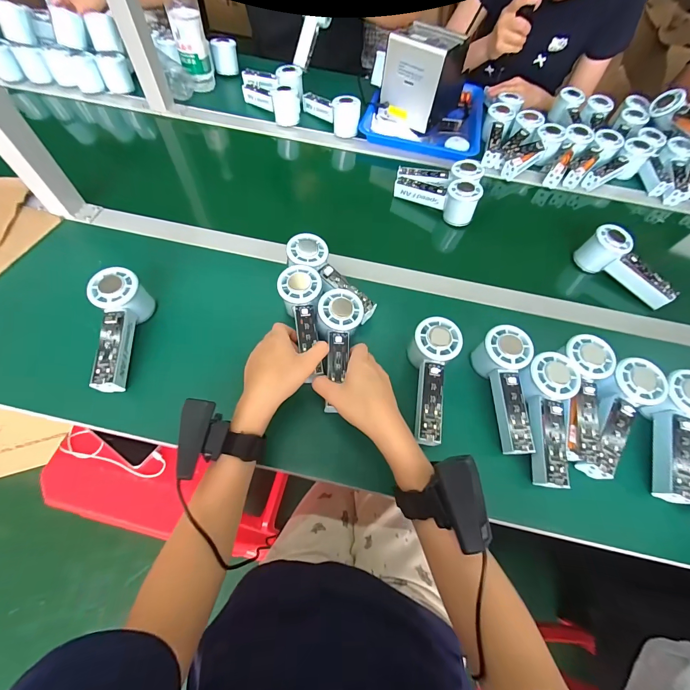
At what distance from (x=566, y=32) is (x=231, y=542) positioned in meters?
1.243

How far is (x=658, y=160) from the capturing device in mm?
648

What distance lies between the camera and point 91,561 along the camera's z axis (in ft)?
3.016

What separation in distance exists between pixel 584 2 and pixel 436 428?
1.043m

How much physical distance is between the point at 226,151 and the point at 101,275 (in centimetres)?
67.1

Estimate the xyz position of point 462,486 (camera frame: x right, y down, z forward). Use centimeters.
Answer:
(9.6, 11.6, 26.5)

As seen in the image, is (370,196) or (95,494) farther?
(370,196)

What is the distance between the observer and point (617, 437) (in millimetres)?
372

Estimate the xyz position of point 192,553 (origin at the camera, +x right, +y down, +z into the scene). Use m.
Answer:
(-0.146, 0.201, 0.311)

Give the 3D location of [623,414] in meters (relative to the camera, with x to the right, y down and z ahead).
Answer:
(0.327, 0.082, 0.380)

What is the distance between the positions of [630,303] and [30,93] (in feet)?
4.224

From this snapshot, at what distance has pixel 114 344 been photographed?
1.289 feet

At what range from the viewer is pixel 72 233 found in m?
0.529

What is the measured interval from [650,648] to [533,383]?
0.418 metres

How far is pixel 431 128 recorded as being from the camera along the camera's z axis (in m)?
0.703

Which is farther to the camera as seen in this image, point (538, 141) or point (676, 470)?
point (538, 141)

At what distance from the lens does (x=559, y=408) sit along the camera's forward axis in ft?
1.225

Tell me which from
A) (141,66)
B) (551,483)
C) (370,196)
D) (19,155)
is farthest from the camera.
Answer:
(370,196)

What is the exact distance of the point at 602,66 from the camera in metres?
0.817

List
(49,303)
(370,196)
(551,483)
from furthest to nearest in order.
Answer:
1. (370,196)
2. (49,303)
3. (551,483)

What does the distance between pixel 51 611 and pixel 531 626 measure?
3.980 ft

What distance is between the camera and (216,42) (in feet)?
2.395

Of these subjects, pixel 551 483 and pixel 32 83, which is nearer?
pixel 551 483
